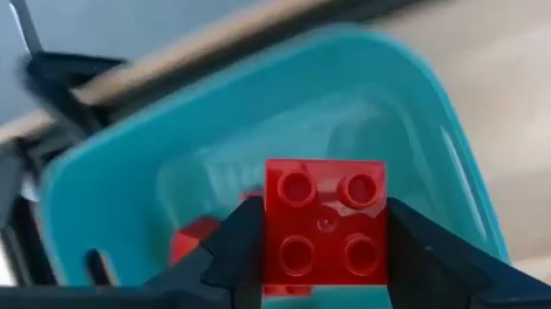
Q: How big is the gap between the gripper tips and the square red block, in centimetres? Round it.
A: 2
